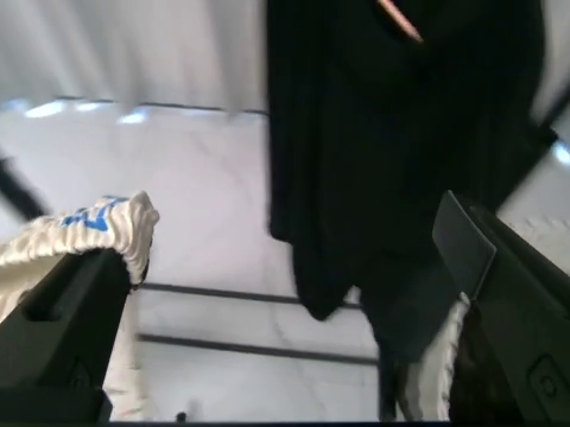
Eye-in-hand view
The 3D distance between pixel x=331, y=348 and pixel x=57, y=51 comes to 133.2 centimetres.
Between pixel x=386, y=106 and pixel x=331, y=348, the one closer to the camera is pixel x=386, y=106.
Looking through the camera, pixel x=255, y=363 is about 99.7 centimetres away.
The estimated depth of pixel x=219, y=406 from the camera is 94.2 centimetres.
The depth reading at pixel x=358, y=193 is 37.8 centimetres.
